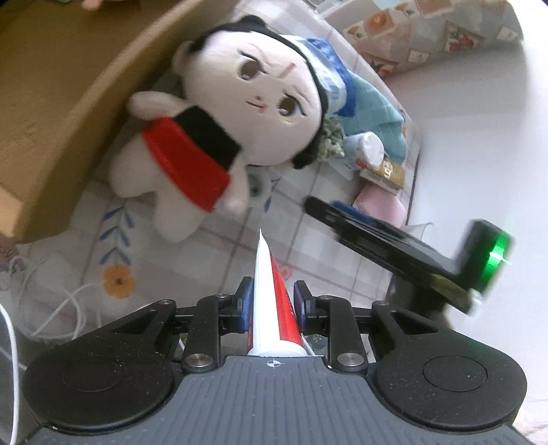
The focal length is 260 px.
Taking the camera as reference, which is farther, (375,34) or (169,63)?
(375,34)

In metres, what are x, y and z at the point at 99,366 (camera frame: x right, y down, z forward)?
(-0.046, 0.037, 0.049)

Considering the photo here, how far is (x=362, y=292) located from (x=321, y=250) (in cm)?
12.1

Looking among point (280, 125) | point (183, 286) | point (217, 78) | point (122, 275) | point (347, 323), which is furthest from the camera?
point (183, 286)

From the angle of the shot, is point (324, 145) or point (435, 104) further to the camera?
point (435, 104)

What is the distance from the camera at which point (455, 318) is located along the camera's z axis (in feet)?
1.093

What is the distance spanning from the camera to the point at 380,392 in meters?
0.046

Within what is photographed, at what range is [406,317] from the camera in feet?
0.255

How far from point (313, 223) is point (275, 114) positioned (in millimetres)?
179

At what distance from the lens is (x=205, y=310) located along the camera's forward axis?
0.281 ft

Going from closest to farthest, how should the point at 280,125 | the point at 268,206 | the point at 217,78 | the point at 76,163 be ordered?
the point at 76,163 < the point at 217,78 < the point at 280,125 < the point at 268,206

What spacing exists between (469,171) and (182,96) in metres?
0.514

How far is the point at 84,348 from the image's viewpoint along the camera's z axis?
0.053 metres

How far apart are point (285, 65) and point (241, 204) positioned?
0.122m

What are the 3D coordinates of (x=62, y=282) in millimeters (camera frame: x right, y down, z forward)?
(-206, 56, 182)

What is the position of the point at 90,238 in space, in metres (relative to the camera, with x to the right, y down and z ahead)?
(-0.174, 0.012, 0.198)

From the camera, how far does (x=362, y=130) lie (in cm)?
35.4

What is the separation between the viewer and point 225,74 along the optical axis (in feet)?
0.541

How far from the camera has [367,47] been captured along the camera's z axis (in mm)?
566

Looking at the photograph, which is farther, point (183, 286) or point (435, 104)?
point (435, 104)

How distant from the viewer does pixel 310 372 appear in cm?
5.6

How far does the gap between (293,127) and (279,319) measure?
15.5 cm

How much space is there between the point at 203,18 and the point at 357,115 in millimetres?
252
